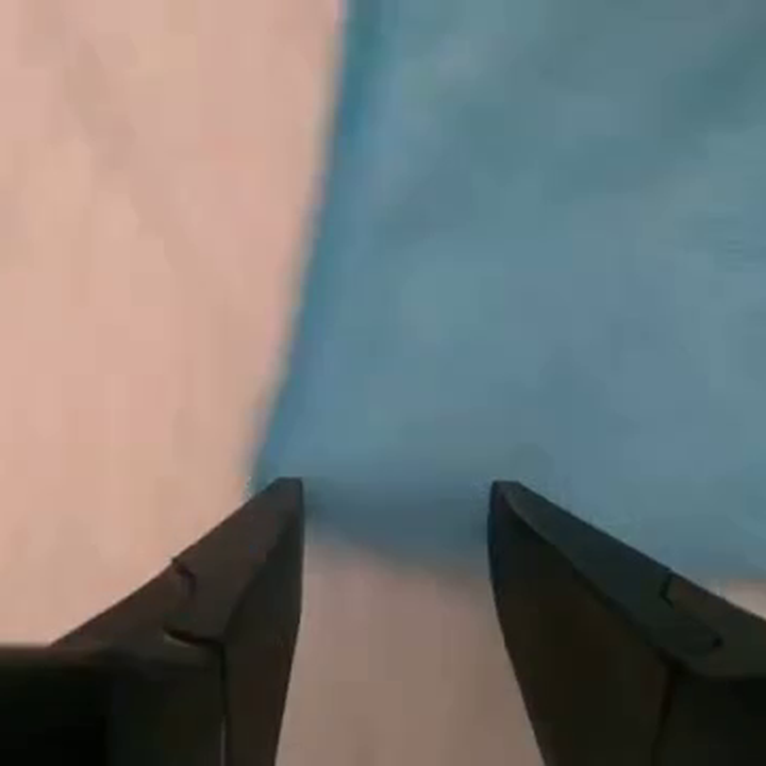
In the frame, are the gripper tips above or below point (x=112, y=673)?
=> Above.
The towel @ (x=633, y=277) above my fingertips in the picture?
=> Yep.
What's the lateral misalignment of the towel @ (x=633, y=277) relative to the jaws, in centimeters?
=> 5.1 cm to the right.
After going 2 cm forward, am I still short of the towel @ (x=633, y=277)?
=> Yep.
